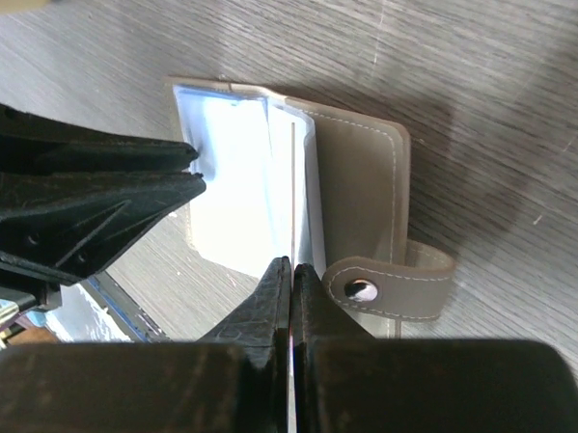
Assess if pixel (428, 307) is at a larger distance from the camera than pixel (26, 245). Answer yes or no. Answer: no
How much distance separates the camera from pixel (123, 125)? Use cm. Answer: 28.6
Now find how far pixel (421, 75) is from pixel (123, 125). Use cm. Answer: 22.1
